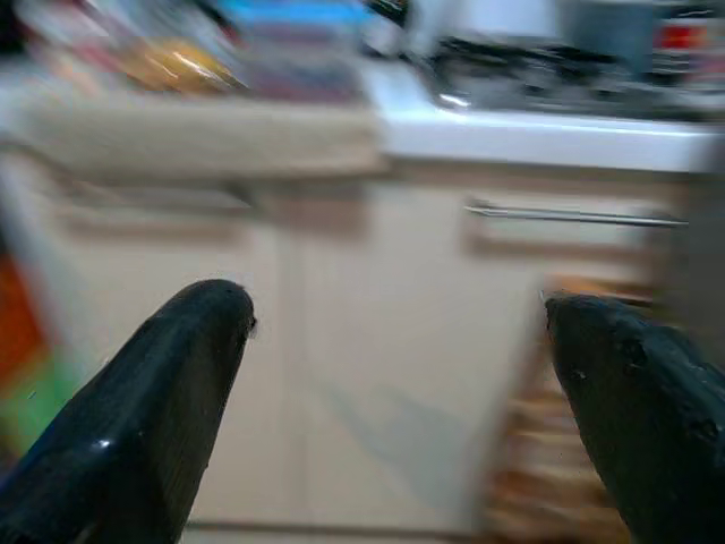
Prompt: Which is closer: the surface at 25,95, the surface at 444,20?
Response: the surface at 25,95

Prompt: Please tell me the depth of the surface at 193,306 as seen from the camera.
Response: 8.0 cm

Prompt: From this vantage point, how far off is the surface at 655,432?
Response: 6.7 cm

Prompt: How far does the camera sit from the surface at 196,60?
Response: 41.7 cm

